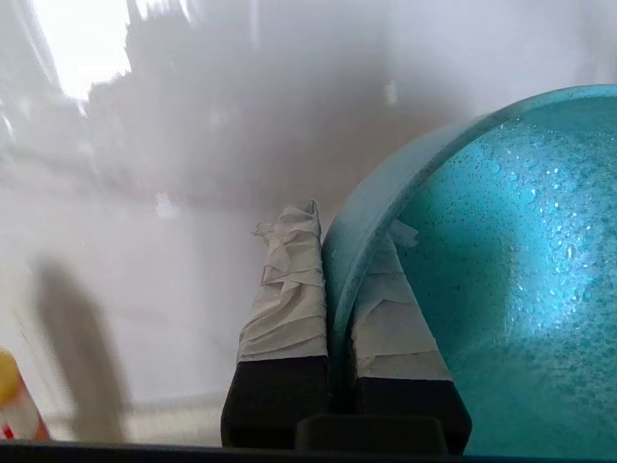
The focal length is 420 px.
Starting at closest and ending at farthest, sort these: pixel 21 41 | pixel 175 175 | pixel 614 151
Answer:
1. pixel 614 151
2. pixel 21 41
3. pixel 175 175

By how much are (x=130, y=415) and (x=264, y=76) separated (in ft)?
1.23

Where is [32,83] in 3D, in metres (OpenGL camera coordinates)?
(-0.185, 0.099, -0.269)

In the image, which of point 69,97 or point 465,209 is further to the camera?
point 69,97

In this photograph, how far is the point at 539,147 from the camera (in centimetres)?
13.6

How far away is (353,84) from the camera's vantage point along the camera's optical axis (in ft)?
0.94

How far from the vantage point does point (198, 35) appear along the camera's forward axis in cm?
26.6

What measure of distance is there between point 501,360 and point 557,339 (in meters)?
0.02

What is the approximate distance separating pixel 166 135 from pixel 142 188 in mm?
51

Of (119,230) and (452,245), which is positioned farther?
(119,230)

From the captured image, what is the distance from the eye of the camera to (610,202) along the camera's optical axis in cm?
14.2

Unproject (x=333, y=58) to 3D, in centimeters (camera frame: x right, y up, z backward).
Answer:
(1.6, 11.3, -27.7)

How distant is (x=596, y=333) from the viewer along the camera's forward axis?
0.498 ft

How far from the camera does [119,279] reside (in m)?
0.37

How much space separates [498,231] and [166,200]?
0.867 feet

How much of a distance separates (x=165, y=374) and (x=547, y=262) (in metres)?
0.38

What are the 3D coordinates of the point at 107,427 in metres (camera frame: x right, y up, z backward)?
(-0.218, -0.213, -0.436)

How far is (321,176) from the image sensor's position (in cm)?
32.8

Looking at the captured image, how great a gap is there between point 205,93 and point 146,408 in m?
0.34

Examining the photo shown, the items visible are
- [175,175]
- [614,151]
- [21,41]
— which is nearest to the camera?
[614,151]

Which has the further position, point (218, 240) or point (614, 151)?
point (218, 240)

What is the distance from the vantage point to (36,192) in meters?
0.32

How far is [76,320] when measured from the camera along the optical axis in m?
0.38
